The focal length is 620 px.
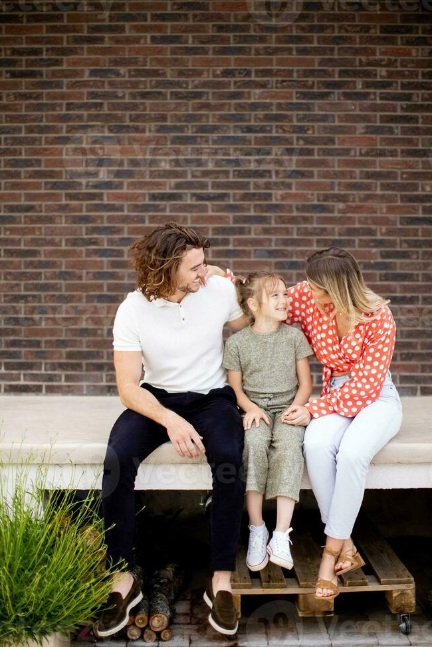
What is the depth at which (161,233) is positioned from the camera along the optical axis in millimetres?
2873

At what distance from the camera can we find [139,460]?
265 cm

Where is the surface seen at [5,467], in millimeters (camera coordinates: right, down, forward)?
(-959, 659, 2811)

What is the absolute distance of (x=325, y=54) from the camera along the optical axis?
158 inches

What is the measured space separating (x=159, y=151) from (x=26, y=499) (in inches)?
92.3

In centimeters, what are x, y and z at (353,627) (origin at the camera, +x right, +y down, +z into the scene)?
(63, 139, 281)

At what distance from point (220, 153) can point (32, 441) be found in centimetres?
220

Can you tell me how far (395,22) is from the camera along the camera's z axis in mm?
4004

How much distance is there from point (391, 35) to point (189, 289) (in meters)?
2.42

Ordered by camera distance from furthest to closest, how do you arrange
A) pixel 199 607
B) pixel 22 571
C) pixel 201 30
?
pixel 201 30 > pixel 199 607 > pixel 22 571

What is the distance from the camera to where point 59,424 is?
3.26m

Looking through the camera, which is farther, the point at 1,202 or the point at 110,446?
the point at 1,202

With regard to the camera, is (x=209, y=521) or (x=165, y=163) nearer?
(x=209, y=521)

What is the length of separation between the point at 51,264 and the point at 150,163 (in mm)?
936

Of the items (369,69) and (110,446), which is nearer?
(110,446)

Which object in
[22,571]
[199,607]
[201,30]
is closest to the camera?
[22,571]

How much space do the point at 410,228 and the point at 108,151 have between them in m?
2.05

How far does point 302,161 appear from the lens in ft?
13.2

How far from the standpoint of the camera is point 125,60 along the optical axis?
400cm

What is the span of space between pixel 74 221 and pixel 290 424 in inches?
84.0

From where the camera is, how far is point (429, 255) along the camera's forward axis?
13.4ft

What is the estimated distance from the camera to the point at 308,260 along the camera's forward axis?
286 centimetres

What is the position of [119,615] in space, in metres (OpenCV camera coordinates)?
(-0.39, 1.18, 2.50)
